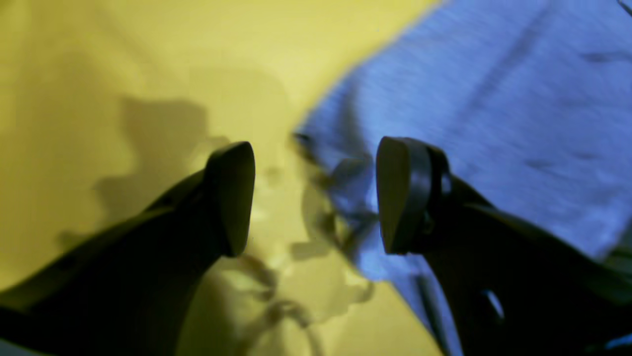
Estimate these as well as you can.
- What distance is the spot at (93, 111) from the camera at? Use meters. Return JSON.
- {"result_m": 0.153}
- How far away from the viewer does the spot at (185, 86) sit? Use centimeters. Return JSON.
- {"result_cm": 16.3}
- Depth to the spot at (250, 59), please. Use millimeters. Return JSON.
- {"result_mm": 171}
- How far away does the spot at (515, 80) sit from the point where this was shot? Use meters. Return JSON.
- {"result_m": 0.221}
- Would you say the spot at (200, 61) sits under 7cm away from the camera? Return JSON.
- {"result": false}
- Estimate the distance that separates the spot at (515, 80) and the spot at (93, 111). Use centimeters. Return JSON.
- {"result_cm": 30.3}
